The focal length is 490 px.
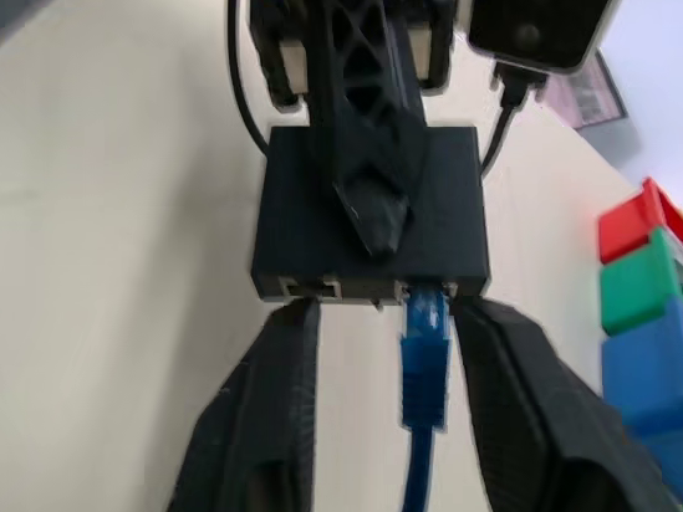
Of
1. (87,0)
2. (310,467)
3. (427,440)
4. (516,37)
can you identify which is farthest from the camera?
(87,0)

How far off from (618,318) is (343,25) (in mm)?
470

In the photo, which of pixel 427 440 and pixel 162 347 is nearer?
pixel 427 440

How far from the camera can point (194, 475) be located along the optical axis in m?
0.060

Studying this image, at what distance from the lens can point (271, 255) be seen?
0.335ft

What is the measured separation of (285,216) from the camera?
0.346 feet

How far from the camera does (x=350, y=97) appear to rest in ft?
0.371

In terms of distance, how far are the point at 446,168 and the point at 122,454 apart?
0.150 m

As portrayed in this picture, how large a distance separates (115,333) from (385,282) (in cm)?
13.5

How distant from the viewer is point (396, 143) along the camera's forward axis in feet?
0.350

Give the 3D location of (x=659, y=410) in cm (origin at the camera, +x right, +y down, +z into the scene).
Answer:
(24.9, 12.1, 37.8)

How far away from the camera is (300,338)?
0.266 ft

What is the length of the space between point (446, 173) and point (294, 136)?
0.038 m

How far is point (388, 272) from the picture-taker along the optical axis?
0.103 m

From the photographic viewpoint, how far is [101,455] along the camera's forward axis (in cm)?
16.9

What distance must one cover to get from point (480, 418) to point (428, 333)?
0.020 meters

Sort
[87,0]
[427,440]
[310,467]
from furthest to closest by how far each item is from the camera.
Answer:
[87,0]
[427,440]
[310,467]

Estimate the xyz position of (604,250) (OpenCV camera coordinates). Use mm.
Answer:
(309, -7, 576)

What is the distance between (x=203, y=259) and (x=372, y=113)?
14.7 cm

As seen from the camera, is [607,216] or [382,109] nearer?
[382,109]

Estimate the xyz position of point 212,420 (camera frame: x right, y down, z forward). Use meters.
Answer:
(-0.018, 0.023, 0.067)

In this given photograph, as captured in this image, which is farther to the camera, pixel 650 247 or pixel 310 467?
pixel 650 247

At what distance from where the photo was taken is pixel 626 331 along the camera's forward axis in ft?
1.574
